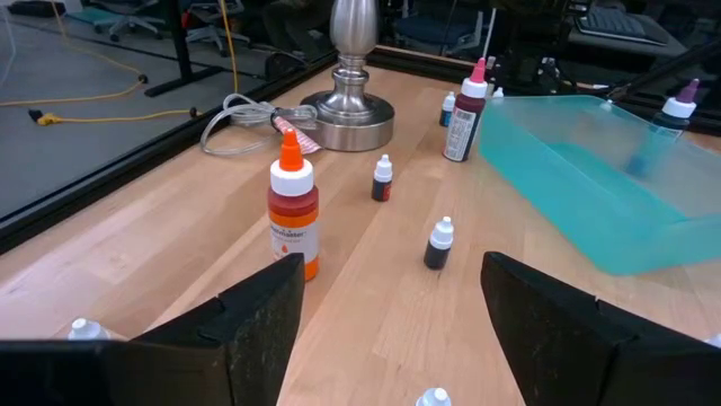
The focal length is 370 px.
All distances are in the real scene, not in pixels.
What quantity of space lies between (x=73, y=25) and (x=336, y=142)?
4.883 m

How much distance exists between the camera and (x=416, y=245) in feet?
1.086

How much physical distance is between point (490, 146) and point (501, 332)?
40.1 centimetres

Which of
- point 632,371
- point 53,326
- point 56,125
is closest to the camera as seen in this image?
point 632,371

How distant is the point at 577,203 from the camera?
1.118 ft

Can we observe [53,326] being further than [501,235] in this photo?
No

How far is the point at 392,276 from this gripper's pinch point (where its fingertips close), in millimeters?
193

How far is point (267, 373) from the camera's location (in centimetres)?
7.5

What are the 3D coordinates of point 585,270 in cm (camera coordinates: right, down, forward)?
(19.7, 5.6, 32.2)

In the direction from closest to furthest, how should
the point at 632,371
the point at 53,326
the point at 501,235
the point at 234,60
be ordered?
the point at 632,371 < the point at 53,326 < the point at 501,235 < the point at 234,60

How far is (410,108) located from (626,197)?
0.323m

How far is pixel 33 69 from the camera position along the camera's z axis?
9.654 feet

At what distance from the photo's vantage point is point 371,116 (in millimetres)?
457

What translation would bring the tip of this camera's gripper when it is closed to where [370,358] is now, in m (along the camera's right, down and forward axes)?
(-0.006, 0.080, 0.130)

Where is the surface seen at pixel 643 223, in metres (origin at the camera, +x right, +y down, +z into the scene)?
(0.222, 0.013, 0.286)

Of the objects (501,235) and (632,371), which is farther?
(501,235)

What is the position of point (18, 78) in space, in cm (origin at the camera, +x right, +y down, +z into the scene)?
(-265.0, -99.0, 277.7)

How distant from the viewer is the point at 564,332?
0.228 feet

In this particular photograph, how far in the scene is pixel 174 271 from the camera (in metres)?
0.282

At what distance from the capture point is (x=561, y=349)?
7.1 centimetres

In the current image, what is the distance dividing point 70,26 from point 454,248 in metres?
5.072

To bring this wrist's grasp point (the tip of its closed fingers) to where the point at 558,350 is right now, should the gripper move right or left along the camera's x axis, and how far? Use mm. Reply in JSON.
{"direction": "right", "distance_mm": 29}

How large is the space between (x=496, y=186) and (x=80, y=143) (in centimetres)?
250.3

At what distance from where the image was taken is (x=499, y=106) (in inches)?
18.31

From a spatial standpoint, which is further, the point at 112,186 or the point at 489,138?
the point at 489,138

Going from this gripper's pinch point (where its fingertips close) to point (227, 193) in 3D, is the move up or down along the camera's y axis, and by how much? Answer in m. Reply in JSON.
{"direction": "up", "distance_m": 0.033}

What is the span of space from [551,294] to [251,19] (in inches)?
158.91
